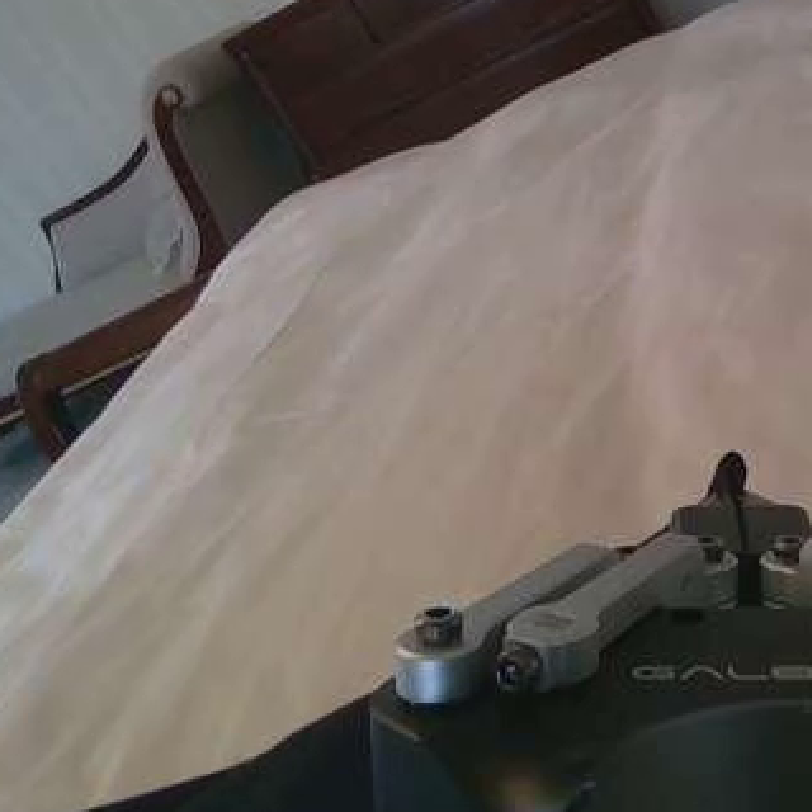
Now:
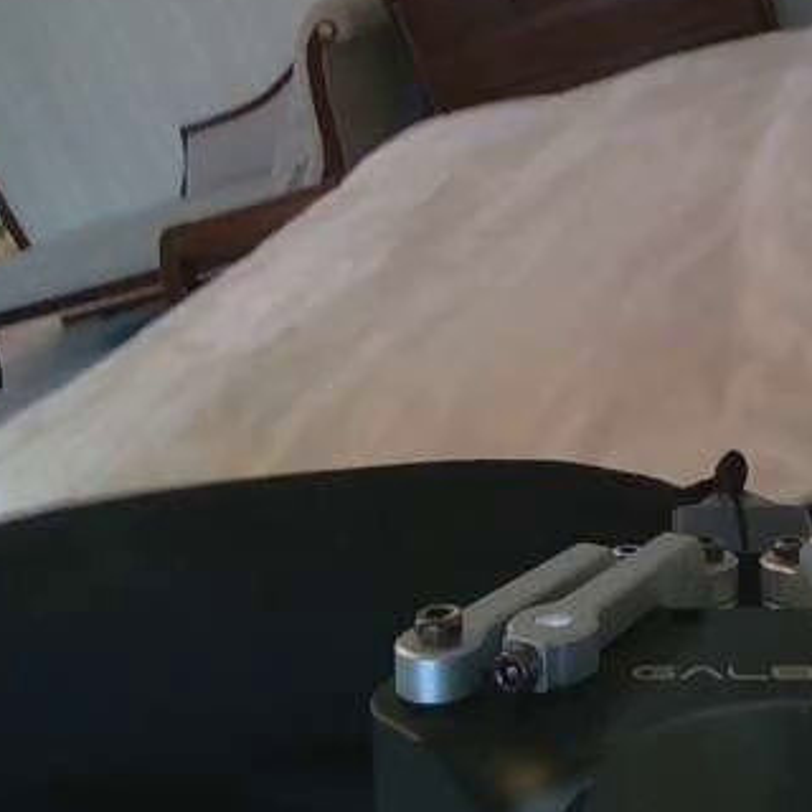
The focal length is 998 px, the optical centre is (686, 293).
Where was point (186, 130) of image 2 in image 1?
[47, 222]
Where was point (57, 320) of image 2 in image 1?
out of view
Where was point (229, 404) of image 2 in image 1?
[49, 712]
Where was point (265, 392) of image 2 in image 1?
[94, 683]
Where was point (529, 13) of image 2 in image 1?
[387, 39]
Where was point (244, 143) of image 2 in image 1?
[114, 224]
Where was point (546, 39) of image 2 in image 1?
[411, 62]
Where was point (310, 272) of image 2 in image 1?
[156, 457]
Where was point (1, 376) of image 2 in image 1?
out of view
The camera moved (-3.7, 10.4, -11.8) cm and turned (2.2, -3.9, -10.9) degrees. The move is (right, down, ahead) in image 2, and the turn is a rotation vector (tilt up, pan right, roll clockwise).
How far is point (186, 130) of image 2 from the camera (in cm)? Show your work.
In image 1: (47, 222)
Lens distortion: too large to triangulate
Estimated depth ≈ 381.7 cm
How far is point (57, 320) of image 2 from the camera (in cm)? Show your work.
In image 1: out of view, so can't triangulate
Estimated depth ≈ 402.9 cm
